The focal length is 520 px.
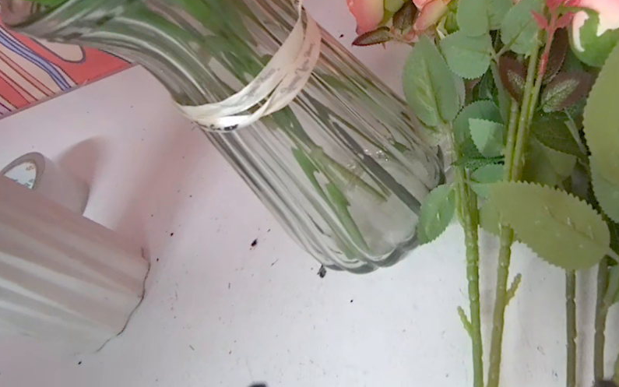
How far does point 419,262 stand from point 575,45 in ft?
0.49

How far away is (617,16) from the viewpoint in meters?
0.23

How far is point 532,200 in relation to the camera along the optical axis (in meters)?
0.22

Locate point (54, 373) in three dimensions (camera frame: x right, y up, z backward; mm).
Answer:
(-180, -120, -471)

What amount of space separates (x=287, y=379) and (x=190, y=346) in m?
0.09

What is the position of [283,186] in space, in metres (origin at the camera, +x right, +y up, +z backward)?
(-0.010, 0.005, -0.279)

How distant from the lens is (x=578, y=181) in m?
0.24

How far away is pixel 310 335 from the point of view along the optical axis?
342 mm

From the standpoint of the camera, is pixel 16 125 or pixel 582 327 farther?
pixel 16 125

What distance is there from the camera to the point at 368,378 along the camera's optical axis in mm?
305

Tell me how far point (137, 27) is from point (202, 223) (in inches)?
10.51

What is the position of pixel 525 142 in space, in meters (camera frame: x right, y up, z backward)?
(0.112, 0.024, -0.256)

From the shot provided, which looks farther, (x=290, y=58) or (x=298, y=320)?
(x=298, y=320)

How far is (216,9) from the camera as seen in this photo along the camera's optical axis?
209 mm

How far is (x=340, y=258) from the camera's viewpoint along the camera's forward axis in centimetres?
32.0

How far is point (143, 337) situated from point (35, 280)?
7.9 centimetres

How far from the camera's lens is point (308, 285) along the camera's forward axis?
36.1cm

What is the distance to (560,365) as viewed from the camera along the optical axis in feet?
0.80

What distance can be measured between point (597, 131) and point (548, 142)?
27 millimetres

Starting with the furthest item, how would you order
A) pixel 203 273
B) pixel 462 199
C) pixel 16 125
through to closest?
1. pixel 16 125
2. pixel 203 273
3. pixel 462 199

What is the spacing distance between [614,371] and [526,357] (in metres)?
0.05

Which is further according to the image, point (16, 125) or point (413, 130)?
point (16, 125)

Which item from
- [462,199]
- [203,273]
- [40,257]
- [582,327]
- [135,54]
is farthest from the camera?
[203,273]
